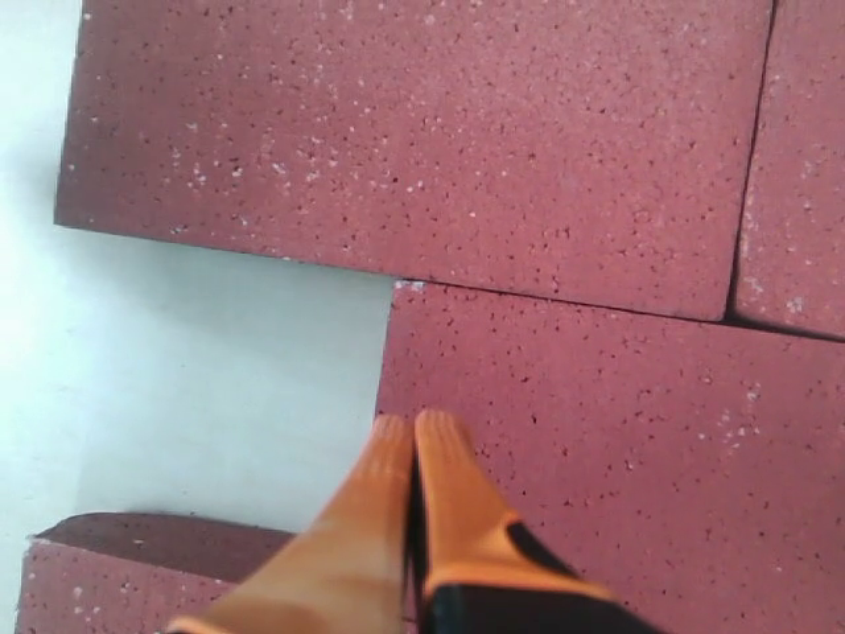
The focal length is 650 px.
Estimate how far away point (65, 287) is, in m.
0.30
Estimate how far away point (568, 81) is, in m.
0.22
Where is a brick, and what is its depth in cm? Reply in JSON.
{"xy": [667, 449], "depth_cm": 21.9}
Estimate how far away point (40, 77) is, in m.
0.30
